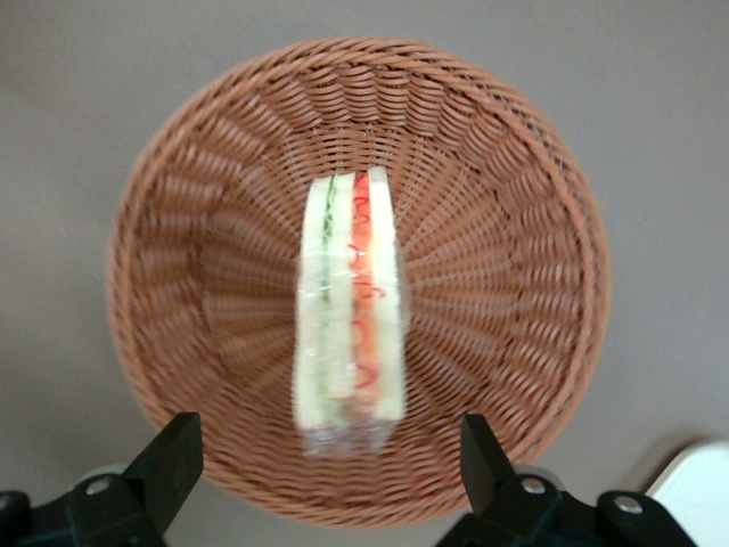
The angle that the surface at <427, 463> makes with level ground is 60 degrees.
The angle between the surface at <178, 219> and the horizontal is 58 degrees.
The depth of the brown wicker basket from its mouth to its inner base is 4.6 cm.
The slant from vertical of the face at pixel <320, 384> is 69 degrees.
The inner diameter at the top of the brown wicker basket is 27.4 cm.
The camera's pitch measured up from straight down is 9 degrees.
